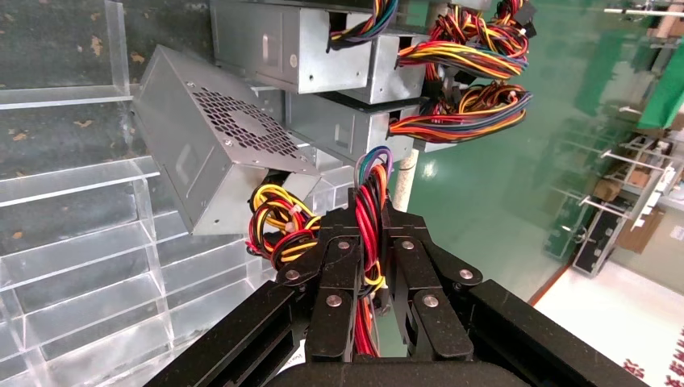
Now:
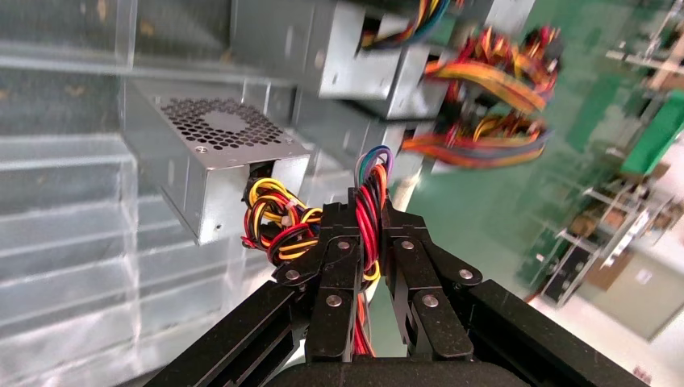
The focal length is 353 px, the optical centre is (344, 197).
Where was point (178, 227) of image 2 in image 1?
[193, 236]
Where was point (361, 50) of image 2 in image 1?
[332, 46]
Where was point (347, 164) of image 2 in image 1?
[340, 155]
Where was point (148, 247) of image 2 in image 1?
[170, 259]
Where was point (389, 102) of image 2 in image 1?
[369, 89]
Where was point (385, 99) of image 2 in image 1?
[365, 86]
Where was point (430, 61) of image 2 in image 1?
[403, 45]
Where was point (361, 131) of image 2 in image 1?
[349, 121]
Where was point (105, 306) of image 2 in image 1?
[139, 318]
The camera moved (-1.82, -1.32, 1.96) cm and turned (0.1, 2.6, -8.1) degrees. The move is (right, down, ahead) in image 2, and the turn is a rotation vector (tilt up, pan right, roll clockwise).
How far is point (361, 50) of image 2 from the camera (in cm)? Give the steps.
Same point in image 1: (332, 46)
Lens distortion: small
Without the rotation = (332, 46) rotated by (-0.1, -2.6, 8.1) degrees = (337, 45)
Shift in x = 337 - 361 = -24 px
Pixels from centre = 337 - 344 = -7 px
Depth = (focal length · move right - pixels from centre · move ahead) / shift = (353 · (-1.82) - (-7) · 1.96) / (-24) = (-642.46 - (-13.72)) / (-24) = -628.74 / (-24) = 26.2 cm
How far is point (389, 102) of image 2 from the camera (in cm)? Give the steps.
Same point in image 1: (369, 89)
Lens distortion: small
Without the rotation = (369, 89) rotated by (-0.1, -2.6, 8.1) degrees = (368, 93)
Shift in x = 368 - 389 = -21 px
Pixels from centre = 368 - 344 = 24 px
Depth = (focal length · move right - pixels from centre · move ahead) / shift = (353 · (-1.82) - 24 · 1.96) / (-21) = (-642.46 - 47.04) / (-21) = -689.5 / (-21) = 32.8 cm
